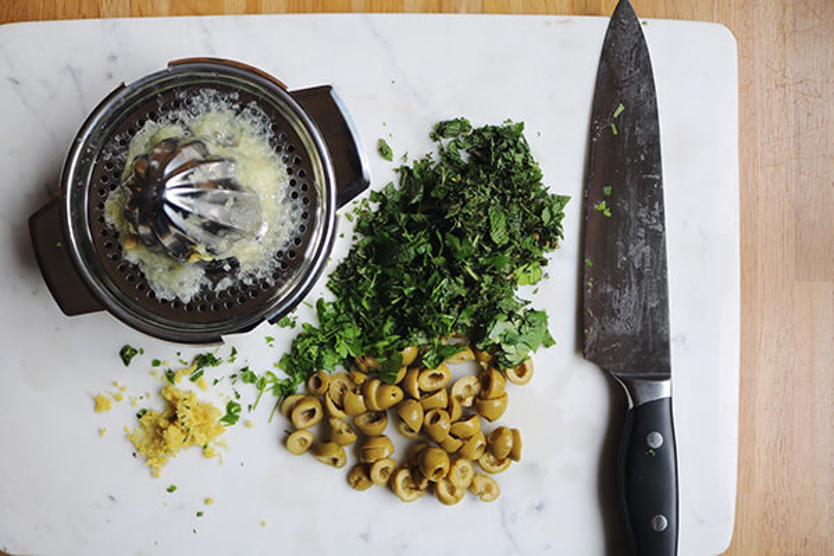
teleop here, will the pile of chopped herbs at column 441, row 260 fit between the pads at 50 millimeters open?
no
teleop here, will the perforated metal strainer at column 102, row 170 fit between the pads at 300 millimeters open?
yes
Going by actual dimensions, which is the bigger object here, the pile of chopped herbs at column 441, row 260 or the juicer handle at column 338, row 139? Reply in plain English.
The pile of chopped herbs comes out bigger.
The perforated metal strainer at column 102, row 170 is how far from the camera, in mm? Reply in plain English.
Its depth is about 395 millimeters.
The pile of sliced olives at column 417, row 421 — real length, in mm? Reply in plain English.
That's around 126 millimeters.
